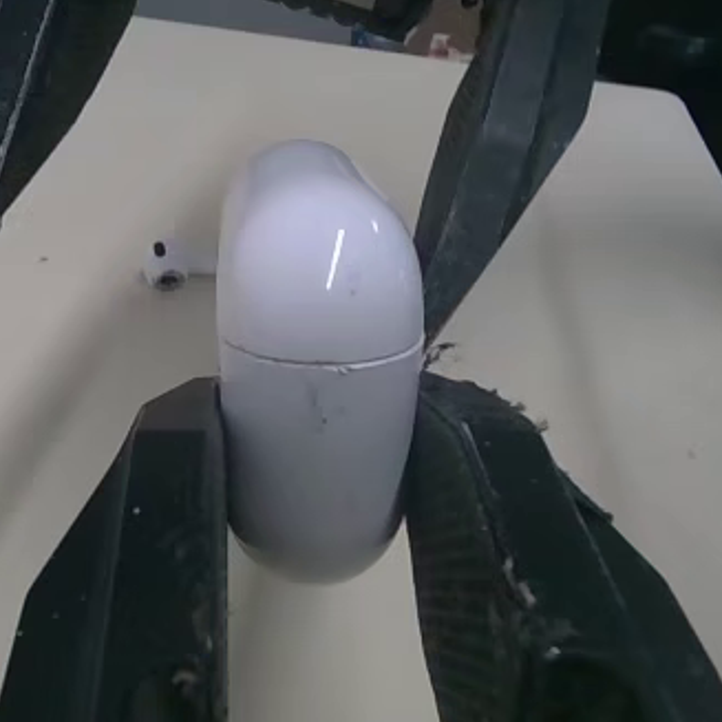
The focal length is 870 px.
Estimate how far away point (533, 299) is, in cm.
30.6
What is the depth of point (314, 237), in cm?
8.0
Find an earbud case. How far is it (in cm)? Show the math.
Location: (314, 301)
Endpoints: (219, 361), (422, 361)
Apparent span = 422 − 219 = 203 px
Physical span ≈ 1.9 cm
Depth = focal length × physical span ÷ apparent span = 870 × 1.9 ÷ 203 = 8.1 cm
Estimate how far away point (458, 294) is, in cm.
10.8
